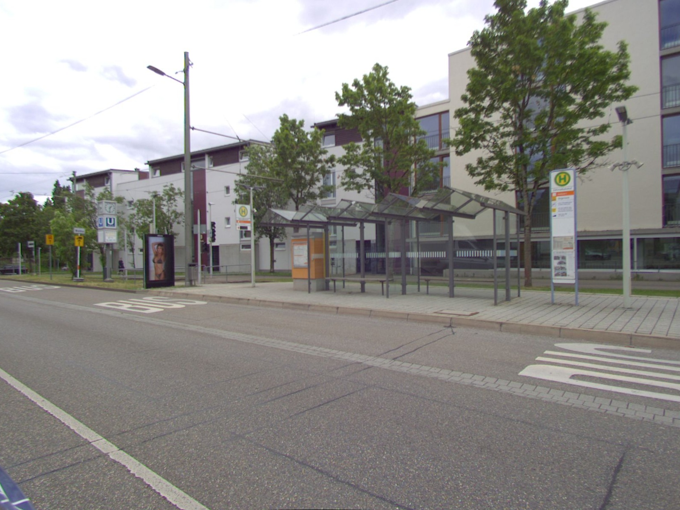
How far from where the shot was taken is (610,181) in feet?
70.8

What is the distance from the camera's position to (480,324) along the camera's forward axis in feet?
27.4

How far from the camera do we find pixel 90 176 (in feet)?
153

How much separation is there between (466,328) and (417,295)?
4197mm

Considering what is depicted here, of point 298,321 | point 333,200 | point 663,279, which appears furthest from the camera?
point 333,200

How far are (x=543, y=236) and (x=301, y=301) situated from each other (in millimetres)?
15728

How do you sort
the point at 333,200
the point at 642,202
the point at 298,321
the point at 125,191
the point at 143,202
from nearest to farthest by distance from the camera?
the point at 298,321
the point at 642,202
the point at 333,200
the point at 143,202
the point at 125,191

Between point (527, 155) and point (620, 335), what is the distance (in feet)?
39.1

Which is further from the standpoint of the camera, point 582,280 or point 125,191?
point 125,191

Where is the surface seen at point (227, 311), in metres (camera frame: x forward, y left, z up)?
(11.69, 3.15, -1.52)

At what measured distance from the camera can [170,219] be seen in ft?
123

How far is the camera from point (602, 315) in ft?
27.5

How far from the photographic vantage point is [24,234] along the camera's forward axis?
5089 centimetres

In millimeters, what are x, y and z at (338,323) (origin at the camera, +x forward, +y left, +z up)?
(9312, 53, -1462)

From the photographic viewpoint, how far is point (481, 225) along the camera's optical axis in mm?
25588

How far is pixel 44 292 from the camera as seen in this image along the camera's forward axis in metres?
20.4

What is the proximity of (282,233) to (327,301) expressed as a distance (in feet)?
64.1

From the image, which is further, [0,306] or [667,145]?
[667,145]

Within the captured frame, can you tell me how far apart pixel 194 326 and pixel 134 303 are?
5921 mm

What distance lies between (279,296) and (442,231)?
16515mm

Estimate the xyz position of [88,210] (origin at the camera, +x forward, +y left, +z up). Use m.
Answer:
(43.42, 26.43, 4.56)

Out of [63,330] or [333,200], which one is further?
[333,200]

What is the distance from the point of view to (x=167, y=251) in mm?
19046
